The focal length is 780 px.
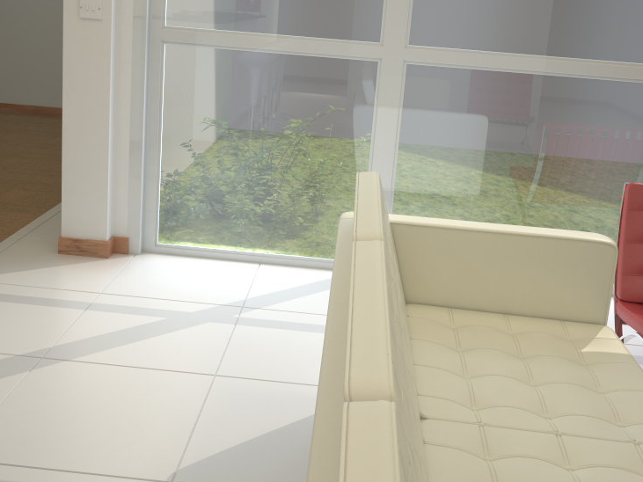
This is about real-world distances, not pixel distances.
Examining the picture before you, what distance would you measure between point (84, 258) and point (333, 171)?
144 centimetres

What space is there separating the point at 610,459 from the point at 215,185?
280 cm

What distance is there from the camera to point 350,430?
3.60ft

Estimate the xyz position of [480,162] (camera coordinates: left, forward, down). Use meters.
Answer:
(-0.86, 4.19, -0.43)

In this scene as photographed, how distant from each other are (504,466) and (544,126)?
259 cm

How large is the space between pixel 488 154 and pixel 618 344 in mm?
1728

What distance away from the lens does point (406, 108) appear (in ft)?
13.5

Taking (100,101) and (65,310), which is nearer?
(65,310)

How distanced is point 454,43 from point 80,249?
2306mm

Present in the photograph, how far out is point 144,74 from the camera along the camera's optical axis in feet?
13.4

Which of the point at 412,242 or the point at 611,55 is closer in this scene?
the point at 412,242

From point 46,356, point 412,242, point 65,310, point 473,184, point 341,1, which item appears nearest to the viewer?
point 412,242

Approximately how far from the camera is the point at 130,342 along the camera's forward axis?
3.36 metres

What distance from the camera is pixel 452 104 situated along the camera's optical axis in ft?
13.5

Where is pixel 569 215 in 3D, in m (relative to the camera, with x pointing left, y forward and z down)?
(-1.35, 4.25, -0.14)

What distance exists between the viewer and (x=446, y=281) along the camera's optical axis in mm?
2790

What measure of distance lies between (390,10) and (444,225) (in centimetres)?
167

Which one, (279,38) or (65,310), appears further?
(279,38)

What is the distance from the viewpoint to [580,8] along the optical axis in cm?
392

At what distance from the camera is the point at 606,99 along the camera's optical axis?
405 centimetres

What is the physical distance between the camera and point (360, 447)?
1059mm

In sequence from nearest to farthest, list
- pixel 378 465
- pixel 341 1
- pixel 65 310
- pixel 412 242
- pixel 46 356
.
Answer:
pixel 378 465 < pixel 412 242 < pixel 46 356 < pixel 65 310 < pixel 341 1

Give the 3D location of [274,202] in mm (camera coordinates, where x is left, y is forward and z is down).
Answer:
(264, 4323, -213)
